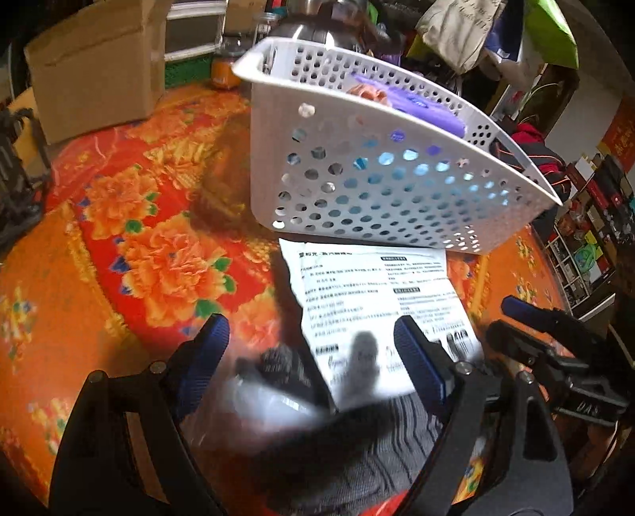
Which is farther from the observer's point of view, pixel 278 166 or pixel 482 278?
pixel 482 278

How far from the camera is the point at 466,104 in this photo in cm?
24.4

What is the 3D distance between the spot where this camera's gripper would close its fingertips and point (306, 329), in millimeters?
9

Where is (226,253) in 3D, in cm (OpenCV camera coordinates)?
(-6.1, 0.1, 17.4)

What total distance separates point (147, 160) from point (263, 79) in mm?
202

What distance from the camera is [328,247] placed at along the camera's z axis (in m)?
0.177

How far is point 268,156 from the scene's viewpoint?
0.122 meters

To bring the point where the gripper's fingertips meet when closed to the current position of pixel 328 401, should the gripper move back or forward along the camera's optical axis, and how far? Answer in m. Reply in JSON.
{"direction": "back", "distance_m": 0.019}

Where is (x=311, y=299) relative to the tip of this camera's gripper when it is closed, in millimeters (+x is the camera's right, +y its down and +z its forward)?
(1, -6, 15)

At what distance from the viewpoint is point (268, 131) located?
108 millimetres

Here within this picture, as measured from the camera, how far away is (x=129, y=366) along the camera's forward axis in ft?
0.365

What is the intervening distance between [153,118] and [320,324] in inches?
13.49

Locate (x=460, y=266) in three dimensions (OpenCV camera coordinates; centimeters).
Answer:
(15.8, 1.6, 22.4)

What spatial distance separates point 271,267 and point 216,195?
8.6 cm

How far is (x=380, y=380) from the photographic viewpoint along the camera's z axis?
0.121m

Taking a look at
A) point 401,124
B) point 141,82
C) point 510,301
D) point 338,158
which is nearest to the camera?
point 401,124

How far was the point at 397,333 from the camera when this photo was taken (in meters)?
0.109

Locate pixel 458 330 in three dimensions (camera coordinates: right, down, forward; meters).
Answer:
(0.110, 0.059, 0.152)

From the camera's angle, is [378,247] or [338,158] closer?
[338,158]

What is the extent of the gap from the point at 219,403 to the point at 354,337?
84mm

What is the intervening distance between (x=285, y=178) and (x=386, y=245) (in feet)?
0.353

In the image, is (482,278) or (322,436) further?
(482,278)

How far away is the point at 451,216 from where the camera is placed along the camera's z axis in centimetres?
15.7

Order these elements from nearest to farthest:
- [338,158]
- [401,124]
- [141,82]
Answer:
[401,124] < [338,158] < [141,82]

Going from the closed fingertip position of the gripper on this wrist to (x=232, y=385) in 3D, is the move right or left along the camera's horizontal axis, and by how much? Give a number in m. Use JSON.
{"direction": "left", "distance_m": 0.041}

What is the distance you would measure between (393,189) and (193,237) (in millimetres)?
146

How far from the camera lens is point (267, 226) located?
176mm
